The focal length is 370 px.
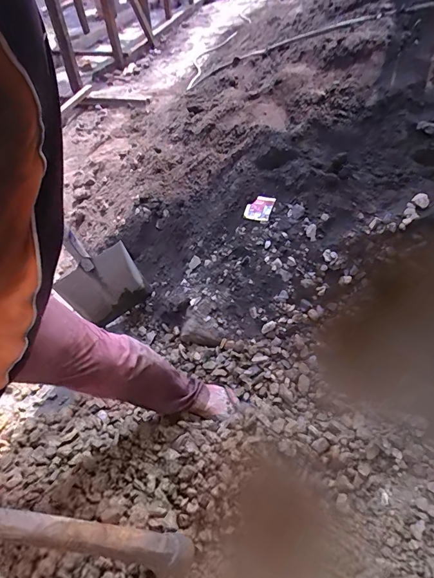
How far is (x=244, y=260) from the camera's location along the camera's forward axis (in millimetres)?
1177

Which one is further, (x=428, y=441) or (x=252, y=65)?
(x=252, y=65)

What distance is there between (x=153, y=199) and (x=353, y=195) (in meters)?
0.737

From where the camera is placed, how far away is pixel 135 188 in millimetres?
1547

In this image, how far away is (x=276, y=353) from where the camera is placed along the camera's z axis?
3.441 ft

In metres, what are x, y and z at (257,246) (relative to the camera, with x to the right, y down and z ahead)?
(0.131, -0.139, 1.190)

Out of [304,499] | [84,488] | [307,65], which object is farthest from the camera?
[307,65]

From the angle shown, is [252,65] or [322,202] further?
[252,65]

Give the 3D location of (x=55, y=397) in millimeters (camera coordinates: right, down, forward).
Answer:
(-485, 326, 1101)

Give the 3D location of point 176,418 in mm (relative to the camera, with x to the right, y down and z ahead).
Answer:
(-106, 336, 949)

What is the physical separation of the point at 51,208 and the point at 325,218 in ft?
3.257

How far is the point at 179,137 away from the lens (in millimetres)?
1627

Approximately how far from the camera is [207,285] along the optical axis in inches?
46.44

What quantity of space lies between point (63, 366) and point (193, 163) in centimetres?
113.9

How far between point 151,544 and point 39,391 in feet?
2.417

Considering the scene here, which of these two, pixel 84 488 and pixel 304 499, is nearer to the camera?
pixel 84 488

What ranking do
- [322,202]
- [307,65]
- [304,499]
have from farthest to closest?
[307,65]
[322,202]
[304,499]

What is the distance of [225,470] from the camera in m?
0.811

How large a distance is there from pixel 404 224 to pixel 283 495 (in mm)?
798

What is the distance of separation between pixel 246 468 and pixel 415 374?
0.513 metres

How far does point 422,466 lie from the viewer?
0.831 meters

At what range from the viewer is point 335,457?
85.8 cm

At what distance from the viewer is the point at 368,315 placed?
1.073 m
